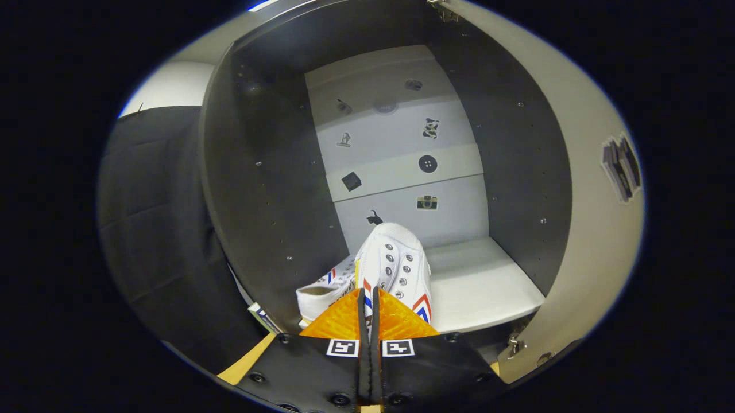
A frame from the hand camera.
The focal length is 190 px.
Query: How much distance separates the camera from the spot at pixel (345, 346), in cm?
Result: 6.2 centimetres
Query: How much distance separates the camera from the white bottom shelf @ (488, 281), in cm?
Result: 21.9 centimetres
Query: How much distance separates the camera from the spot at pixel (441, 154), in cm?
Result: 34.3 centimetres
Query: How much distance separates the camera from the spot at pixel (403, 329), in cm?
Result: 8.4 centimetres
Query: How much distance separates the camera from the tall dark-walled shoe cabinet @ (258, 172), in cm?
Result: 21.5 centimetres
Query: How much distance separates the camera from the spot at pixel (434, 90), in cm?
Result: 30.7 centimetres
